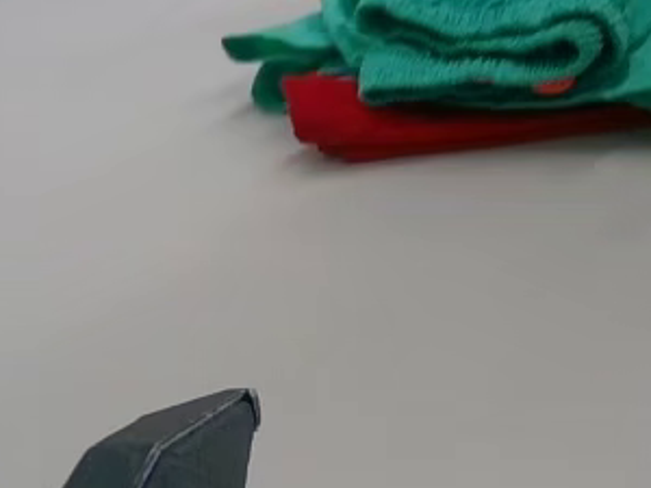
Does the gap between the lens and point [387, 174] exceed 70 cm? no
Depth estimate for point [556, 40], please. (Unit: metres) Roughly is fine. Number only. 0.37
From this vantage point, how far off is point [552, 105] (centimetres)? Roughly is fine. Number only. 37
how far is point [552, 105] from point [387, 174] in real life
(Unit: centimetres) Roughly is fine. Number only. 8
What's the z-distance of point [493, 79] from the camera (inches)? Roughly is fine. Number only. 14
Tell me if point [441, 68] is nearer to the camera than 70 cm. yes
